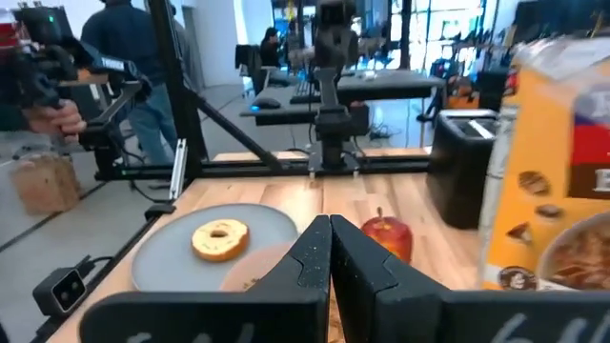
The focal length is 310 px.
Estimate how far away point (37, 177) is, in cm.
242.2
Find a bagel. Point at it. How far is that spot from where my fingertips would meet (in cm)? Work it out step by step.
Where the fingertips would meet: at (332, 226), depth ~ 10.9 cm
Bagel: at (221, 237), depth ~ 51.2 cm
Forward = object depth - fingertip depth = 51.2 - 10.9 = 40.3 cm
Right of the fingertips ~ -14.4 cm
Down from the fingertips ~ 8.8 cm
Distance = sqrt(forward**2 + right**2 + down**2) = sqrt(40.3**2 + (-14.4)**2 + 8.8**2) = 43.7 cm
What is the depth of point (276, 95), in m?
1.486
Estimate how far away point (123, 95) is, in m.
0.824
